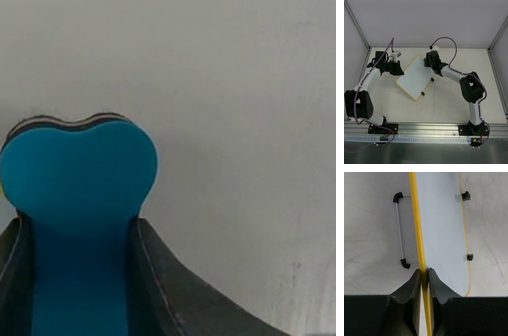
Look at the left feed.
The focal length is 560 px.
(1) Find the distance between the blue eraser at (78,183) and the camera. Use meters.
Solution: about 0.14m
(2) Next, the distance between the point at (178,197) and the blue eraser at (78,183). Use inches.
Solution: about 5in
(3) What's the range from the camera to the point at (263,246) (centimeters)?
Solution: about 25cm
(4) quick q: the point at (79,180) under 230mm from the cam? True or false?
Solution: true
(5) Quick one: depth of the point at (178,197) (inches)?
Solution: about 10in
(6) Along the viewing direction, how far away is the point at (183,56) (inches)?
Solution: about 11in
